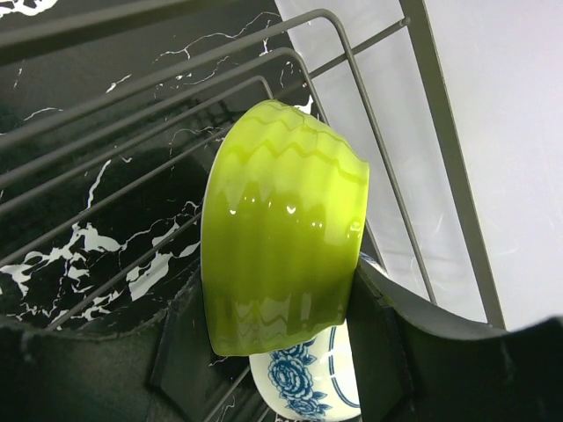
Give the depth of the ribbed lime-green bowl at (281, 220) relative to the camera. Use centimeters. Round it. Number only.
10
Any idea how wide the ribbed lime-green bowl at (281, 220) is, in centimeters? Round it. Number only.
5
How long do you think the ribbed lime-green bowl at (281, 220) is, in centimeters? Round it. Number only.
9
